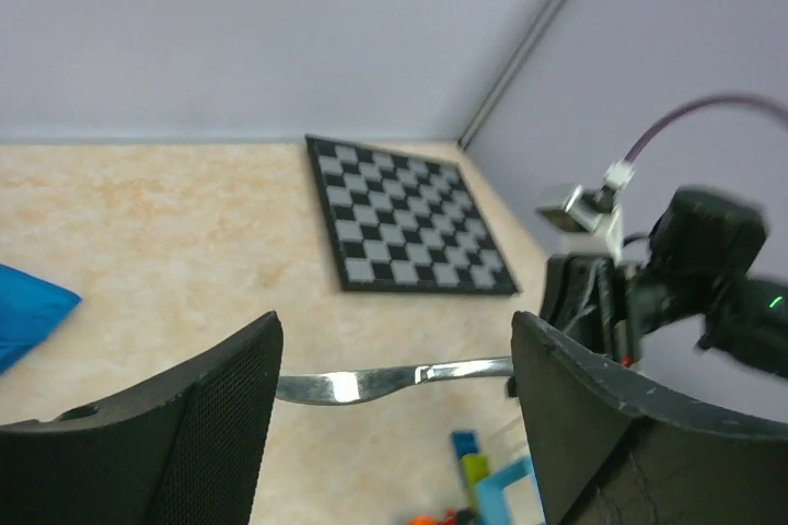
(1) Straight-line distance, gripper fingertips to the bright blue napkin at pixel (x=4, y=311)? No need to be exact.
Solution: 45 cm in a straight line.
